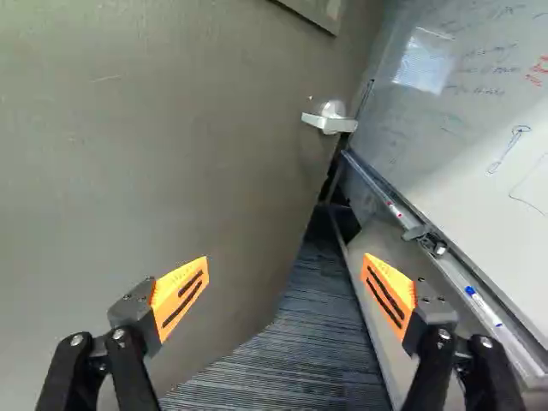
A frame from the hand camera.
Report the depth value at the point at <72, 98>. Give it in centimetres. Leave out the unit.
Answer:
22
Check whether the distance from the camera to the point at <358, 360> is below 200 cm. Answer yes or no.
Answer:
Yes
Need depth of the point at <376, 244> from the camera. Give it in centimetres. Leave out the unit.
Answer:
137
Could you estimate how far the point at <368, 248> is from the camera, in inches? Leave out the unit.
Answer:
57
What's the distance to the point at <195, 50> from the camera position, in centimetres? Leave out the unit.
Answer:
28
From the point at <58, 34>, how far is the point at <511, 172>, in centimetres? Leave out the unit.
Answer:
95
